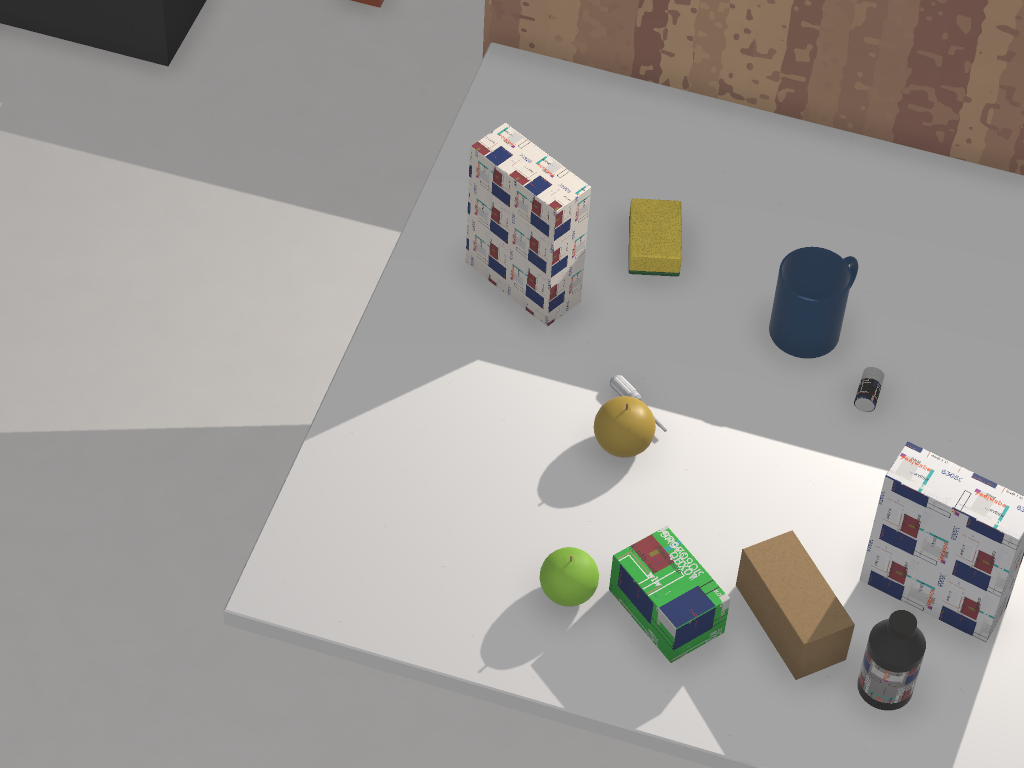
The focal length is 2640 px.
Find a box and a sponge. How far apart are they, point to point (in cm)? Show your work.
Box: at (669, 594), depth ≈ 288.0 cm
Sponge: at (655, 237), depth ≈ 325.3 cm
Difference in the image plane ≈ 41.0 cm
Depth difference = 325.3 - 288.0 = 37.3 cm
Distance = sqrt(difference in the image plane^2 + depth difference^2) = sqrt(41.0^2 + 37.3^2) = 55.4 cm
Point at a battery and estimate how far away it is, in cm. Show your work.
Location: (869, 389)
Edges: (863, 410), (875, 367)
Size in pixels = sqrt((875 - 863)^2 + (410 - 367)^2) = 45 px
Real size ≈ 5.6 cm
Distance from the camera = focal length * real size / size in pixels = 2640 * 5.6 / 45 = 328.5 cm
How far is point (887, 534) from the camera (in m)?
2.899
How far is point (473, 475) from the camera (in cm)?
305.7
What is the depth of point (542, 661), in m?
2.900
